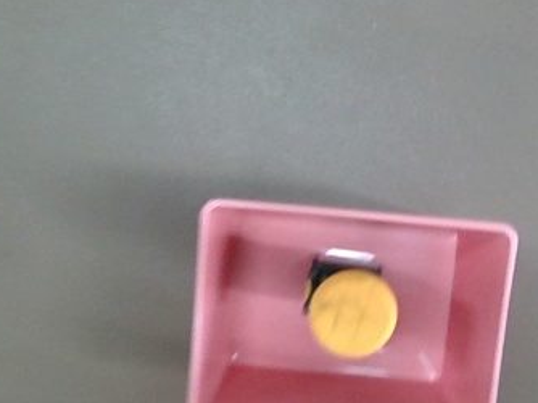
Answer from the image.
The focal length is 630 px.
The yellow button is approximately 39 millimetres in width.
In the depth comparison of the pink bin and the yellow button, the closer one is the yellow button.
